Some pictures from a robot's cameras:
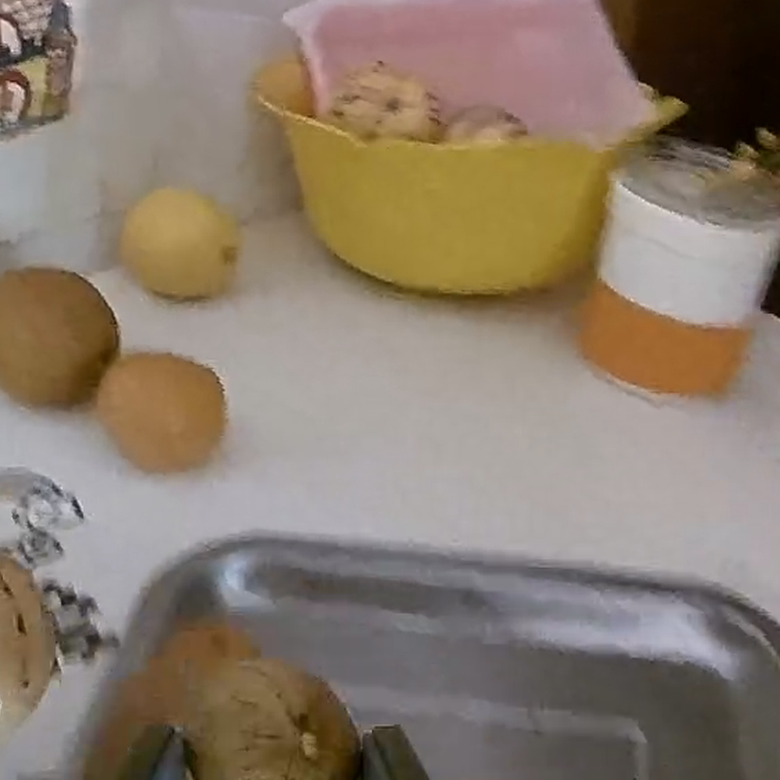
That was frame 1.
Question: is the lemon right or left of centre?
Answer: left

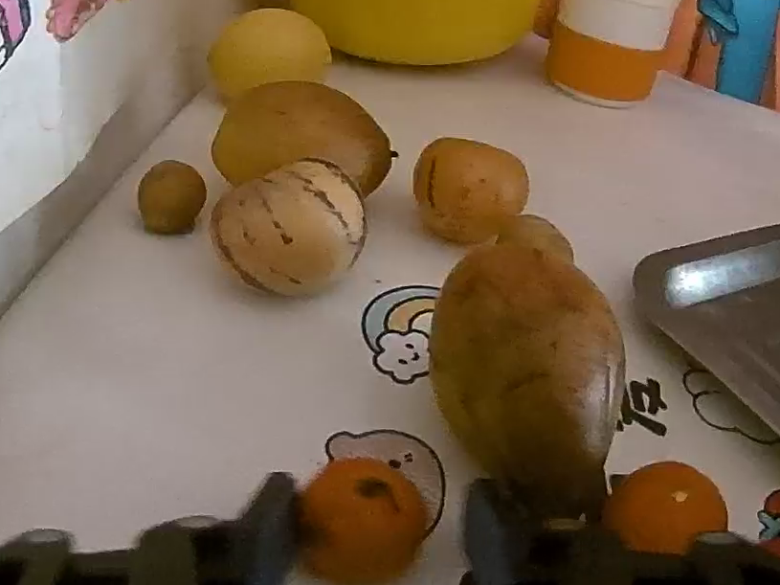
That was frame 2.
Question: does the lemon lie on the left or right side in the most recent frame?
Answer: left

